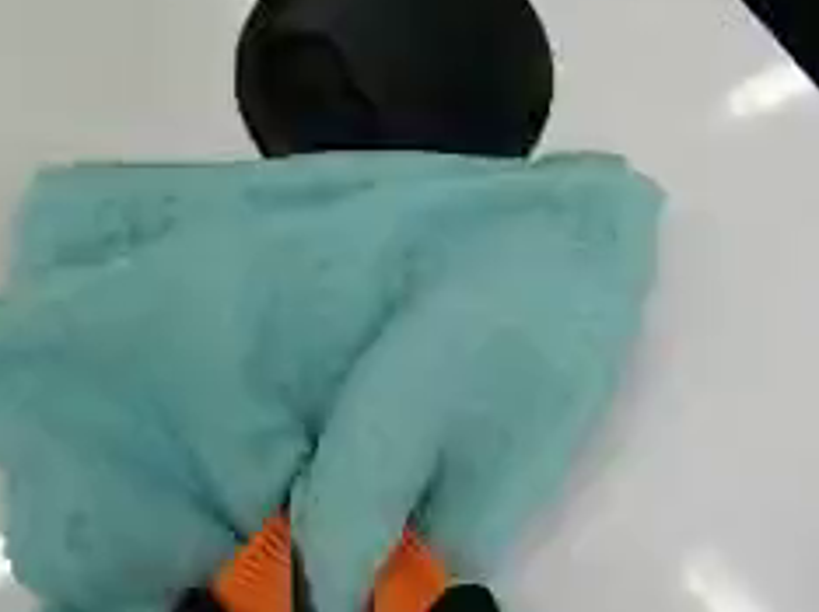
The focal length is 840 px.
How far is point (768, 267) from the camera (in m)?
0.219
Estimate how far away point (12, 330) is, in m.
0.200
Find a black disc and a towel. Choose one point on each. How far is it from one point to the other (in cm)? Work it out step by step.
Black disc: at (386, 40), depth ≈ 23.3 cm
Towel: at (372, 340), depth ≈ 18.3 cm
Offset in the image plane ≈ 8.9 cm
Depth offset = 23.3 - 18.3 = 5.0 cm
Distance = sqrt(offset in the image plane^2 + depth offset^2) = sqrt(8.9^2 + 5.0^2) = 10.2 cm
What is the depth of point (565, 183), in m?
0.189
